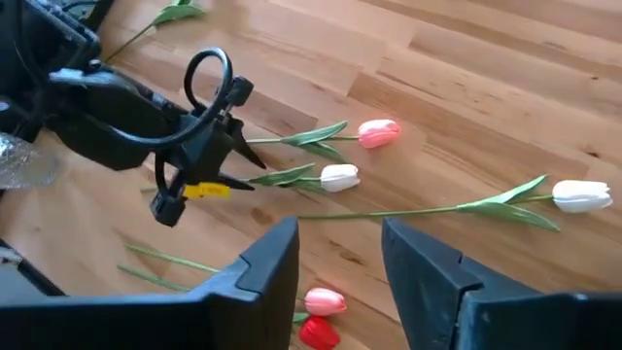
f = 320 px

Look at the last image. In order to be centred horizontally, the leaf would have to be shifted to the left.
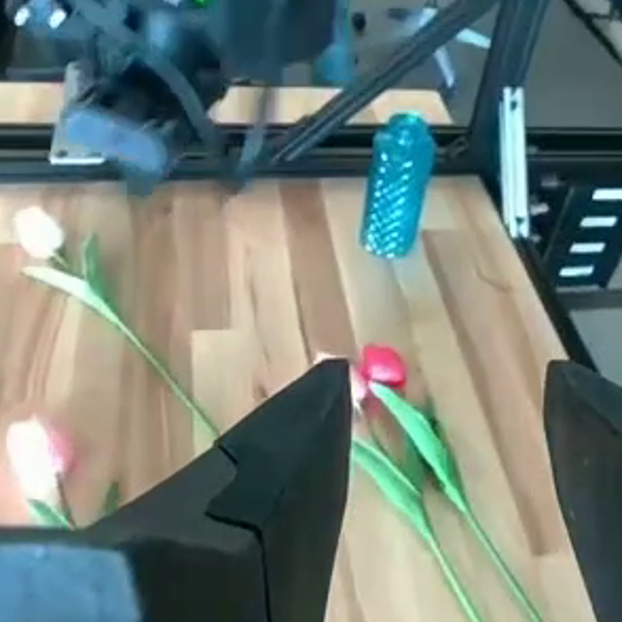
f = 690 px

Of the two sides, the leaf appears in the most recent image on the right.
